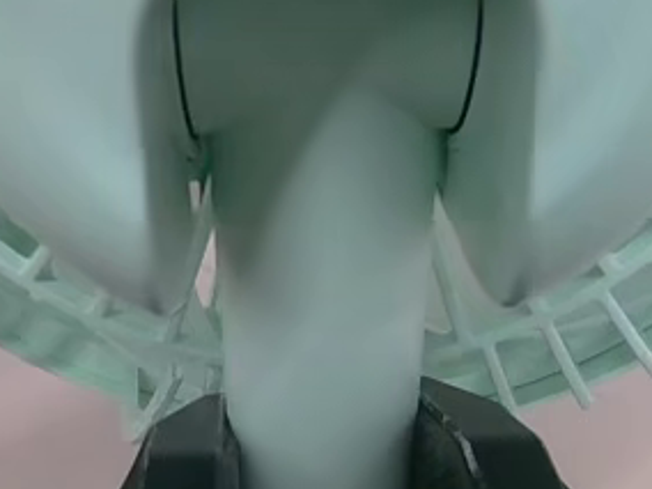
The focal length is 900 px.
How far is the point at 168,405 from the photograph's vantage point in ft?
0.343

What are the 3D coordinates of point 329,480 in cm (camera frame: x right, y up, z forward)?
(0.0, -2.2, 8.2)

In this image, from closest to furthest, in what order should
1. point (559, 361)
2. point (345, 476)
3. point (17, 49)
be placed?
point (17, 49) → point (345, 476) → point (559, 361)

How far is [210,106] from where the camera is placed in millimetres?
66

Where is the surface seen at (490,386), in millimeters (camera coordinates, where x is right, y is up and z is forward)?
(19, -17, 107)

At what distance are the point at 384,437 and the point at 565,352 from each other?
0.104 ft

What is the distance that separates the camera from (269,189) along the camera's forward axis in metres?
0.070

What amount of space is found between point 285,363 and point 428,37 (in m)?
0.029

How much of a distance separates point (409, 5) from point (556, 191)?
0.052 ft

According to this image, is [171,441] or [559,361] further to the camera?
[559,361]

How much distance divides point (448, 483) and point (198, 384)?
0.039m

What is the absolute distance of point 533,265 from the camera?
6.5 cm

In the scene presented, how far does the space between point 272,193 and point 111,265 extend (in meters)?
0.014

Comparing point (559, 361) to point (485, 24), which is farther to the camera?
point (559, 361)

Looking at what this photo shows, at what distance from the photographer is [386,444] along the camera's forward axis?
0.269 ft

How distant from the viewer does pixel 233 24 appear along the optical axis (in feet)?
0.205

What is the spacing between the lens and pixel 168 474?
2.72 inches

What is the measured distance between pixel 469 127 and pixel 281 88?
1.4 centimetres

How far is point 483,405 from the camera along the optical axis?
0.083 meters

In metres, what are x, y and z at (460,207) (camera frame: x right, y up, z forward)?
(0.010, 0.003, 0.070)

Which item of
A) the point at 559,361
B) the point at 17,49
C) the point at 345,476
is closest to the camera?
the point at 17,49

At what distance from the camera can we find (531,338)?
0.106 metres
